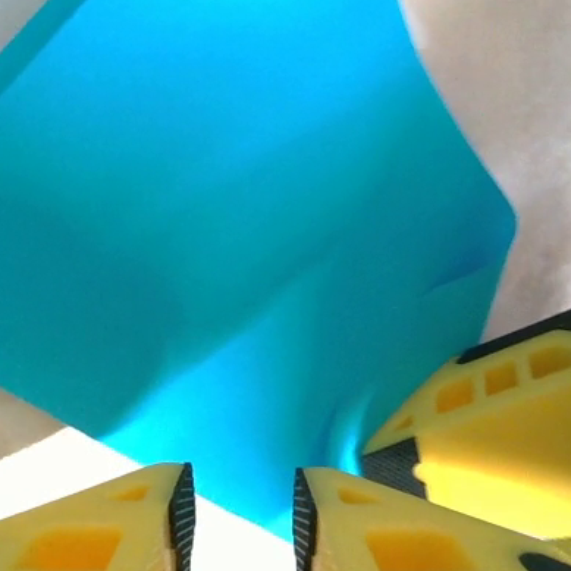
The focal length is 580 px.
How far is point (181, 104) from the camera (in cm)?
9.6
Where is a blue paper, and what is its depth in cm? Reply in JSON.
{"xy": [206, 222], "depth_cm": 10.5}
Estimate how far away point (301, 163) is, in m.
0.111
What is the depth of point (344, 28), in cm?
10.7
